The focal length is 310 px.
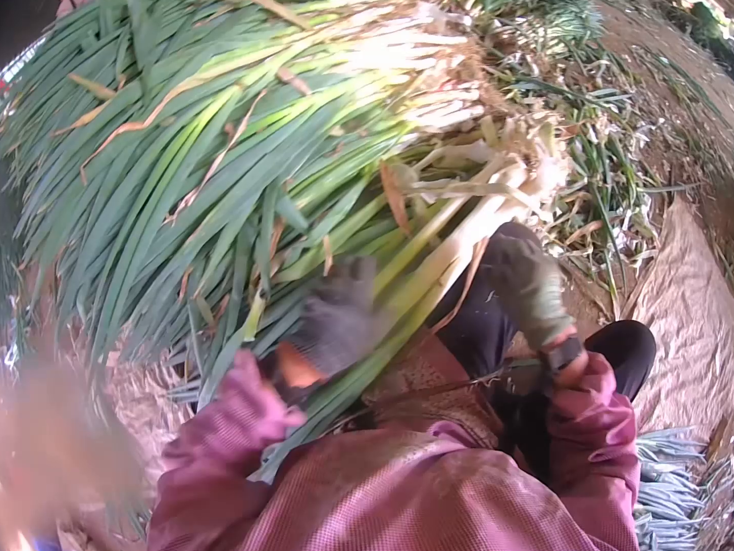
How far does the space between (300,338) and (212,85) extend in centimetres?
36.0

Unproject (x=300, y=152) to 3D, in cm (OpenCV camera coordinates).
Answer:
(-10.0, -17.9, 42.8)

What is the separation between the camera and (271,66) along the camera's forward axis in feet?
1.240

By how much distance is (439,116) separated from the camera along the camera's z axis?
546 millimetres

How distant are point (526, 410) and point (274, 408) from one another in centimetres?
37.6

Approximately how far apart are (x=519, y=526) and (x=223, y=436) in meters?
0.289

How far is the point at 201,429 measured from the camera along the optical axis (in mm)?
272

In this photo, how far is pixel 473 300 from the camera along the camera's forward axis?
0.438 m

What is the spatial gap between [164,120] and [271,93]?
0.512ft

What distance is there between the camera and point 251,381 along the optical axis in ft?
0.945

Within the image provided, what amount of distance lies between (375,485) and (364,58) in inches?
24.08

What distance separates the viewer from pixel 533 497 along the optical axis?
7.60 inches

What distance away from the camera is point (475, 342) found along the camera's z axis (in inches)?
17.66

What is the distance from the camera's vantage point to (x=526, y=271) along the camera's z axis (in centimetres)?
32.4

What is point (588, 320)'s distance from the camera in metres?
0.830

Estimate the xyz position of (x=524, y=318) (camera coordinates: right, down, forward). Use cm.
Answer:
(18.1, 5.0, 32.8)

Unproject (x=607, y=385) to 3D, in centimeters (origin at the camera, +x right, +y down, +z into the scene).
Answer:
(27.6, 12.9, 26.7)

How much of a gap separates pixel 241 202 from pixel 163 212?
0.113 metres
